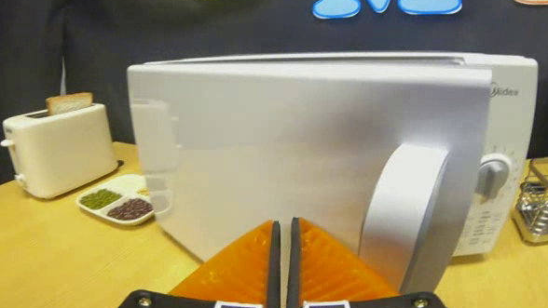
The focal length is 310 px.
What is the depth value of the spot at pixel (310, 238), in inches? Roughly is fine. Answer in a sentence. The z-distance from the camera to the spot at pixel (310, 238) is 5 in.
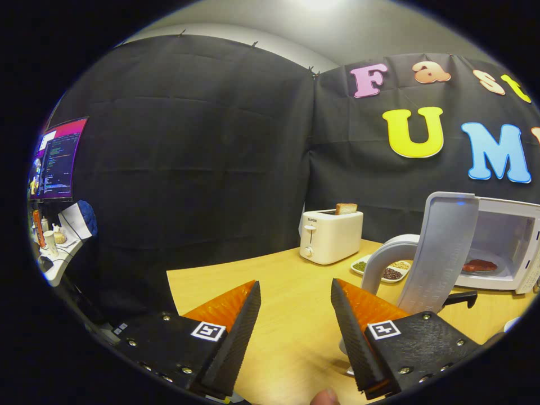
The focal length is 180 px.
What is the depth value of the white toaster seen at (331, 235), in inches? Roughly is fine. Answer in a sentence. The z-distance from the camera to the white toaster seen at (331, 235) is 19 in.
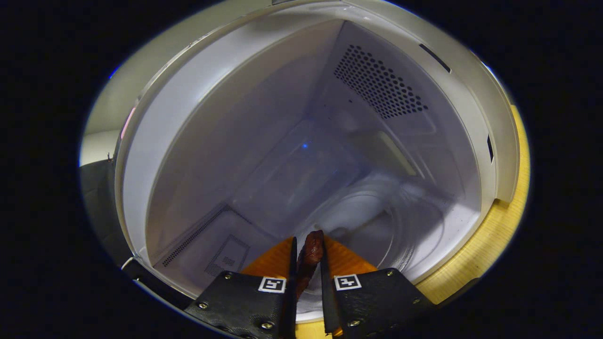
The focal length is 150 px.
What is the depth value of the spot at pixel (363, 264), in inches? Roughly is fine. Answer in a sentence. The z-distance from the camera to the spot at pixel (363, 264) is 3 in.
